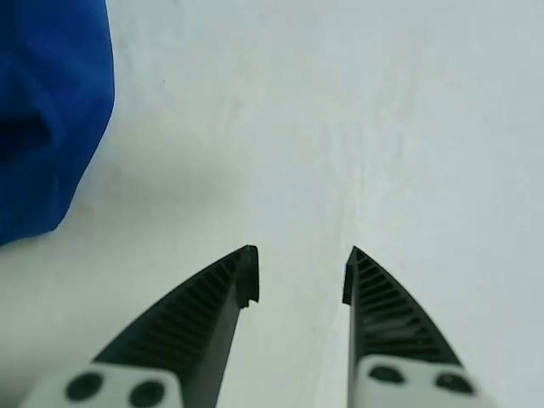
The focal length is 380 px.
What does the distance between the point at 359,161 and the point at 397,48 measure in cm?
6.8

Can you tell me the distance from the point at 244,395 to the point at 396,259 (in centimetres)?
10.2

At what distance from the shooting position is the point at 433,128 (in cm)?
21.5

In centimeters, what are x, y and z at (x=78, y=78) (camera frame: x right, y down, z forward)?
(-9.0, -5.6, 17.1)

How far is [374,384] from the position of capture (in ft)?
0.240

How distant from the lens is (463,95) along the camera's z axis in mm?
220

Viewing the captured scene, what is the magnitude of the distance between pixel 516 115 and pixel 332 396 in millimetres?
190

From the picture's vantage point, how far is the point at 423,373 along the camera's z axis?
76 millimetres

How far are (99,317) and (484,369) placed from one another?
0.660ft

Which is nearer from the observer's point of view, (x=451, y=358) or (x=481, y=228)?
(x=451, y=358)

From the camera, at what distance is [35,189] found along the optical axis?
0.165m

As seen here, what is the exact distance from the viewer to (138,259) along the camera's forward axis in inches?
6.92

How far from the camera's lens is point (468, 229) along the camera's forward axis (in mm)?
215

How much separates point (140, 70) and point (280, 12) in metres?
0.077

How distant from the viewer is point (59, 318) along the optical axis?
167 millimetres

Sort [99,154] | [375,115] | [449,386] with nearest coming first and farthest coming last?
[449,386]
[99,154]
[375,115]

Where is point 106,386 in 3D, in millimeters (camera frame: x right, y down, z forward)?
(-33, 34, 73)

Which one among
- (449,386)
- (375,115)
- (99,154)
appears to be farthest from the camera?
(375,115)

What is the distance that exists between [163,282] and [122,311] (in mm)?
21

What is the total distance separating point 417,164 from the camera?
0.211 m

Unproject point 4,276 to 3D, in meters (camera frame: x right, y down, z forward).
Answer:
(-0.118, 0.031, 0.164)

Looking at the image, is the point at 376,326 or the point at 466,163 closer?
the point at 376,326

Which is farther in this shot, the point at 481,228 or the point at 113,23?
the point at 481,228
